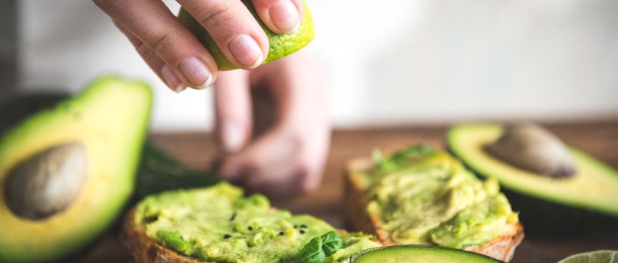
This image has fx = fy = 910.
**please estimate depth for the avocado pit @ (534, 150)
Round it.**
Around 17 inches.

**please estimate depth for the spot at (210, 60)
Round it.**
Around 12 inches.

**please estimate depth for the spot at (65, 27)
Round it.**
Around 21 inches.

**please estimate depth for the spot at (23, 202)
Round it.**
Around 15 inches.

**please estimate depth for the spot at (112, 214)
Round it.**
Around 15 inches.

